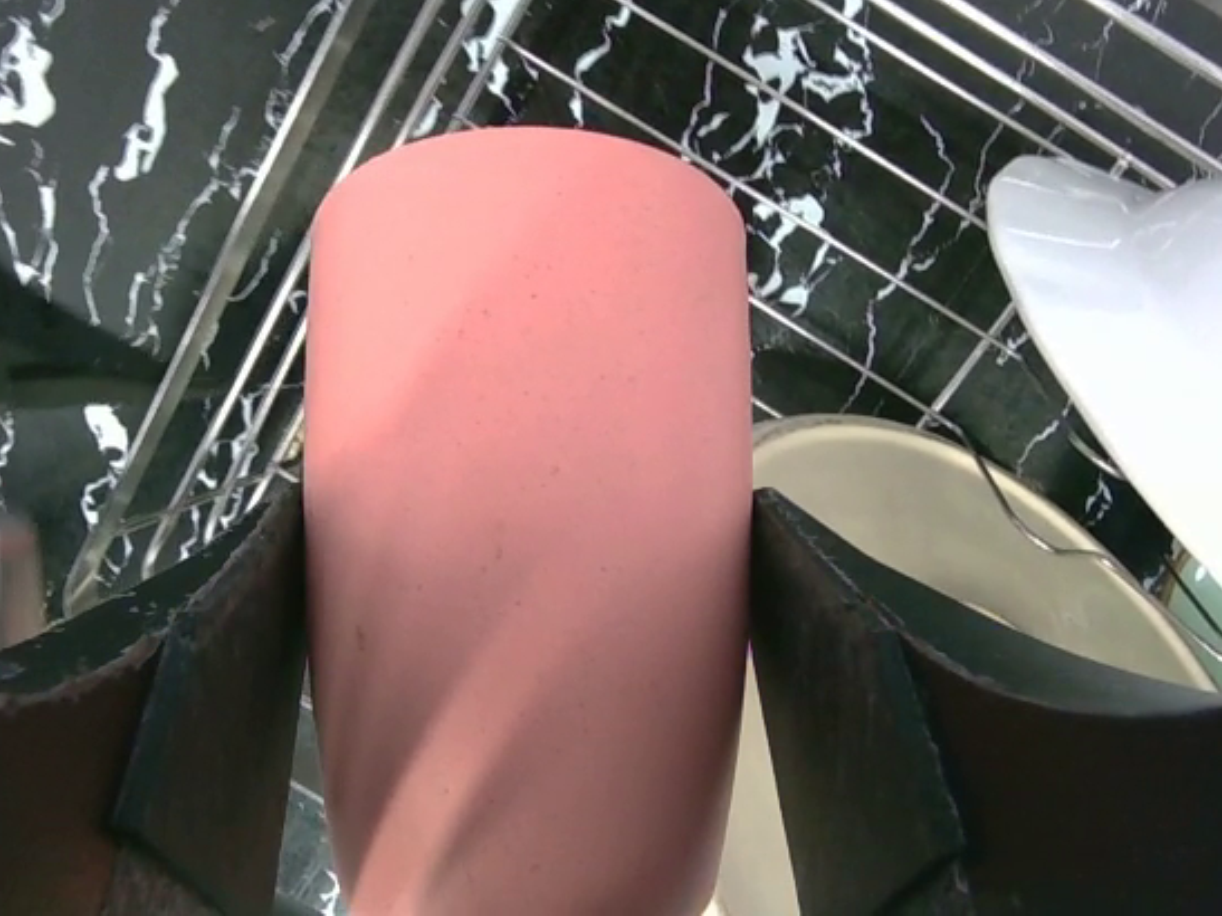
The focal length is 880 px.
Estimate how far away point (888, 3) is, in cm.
29.8
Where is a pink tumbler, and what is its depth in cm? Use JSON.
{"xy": [528, 514], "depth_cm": 10.3}
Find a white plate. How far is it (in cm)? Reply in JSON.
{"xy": [1142, 313], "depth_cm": 17.1}
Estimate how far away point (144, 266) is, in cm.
35.4
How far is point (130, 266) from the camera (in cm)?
35.4
